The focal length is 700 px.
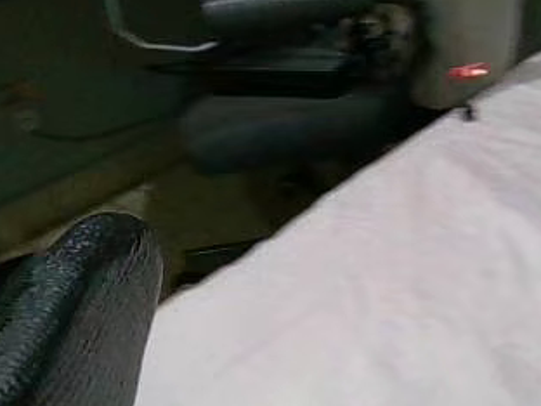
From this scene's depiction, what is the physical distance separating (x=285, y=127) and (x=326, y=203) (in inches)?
14.35

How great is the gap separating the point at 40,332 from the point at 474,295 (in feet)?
1.304

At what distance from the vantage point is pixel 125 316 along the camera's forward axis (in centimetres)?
8.7

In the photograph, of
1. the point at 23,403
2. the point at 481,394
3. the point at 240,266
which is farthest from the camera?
the point at 240,266

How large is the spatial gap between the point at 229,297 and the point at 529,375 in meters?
0.194

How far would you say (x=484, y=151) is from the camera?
0.569 metres

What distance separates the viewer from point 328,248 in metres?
0.492

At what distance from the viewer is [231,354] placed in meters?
0.427

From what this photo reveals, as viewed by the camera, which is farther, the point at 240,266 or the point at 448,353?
the point at 240,266

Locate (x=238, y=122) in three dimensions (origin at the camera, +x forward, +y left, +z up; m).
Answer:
(0.906, 0.040, 0.103)

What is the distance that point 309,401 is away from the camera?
389 millimetres

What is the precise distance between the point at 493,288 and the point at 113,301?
391 millimetres

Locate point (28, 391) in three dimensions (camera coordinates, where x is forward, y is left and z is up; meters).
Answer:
(0.064, 0.021, -0.017)

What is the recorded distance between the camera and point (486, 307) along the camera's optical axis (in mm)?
424

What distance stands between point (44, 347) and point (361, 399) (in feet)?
1.112

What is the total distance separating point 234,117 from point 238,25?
0.154 meters

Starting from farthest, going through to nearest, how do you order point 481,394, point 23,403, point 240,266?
point 240,266
point 481,394
point 23,403

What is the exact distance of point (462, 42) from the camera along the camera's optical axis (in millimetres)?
759

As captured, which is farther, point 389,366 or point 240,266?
point 240,266

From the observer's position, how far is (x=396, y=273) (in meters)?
0.462

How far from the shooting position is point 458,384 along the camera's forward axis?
1.253 ft

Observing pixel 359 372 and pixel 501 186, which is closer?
pixel 359 372

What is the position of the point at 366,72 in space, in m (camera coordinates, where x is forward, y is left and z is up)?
(0.939, -0.130, 0.177)
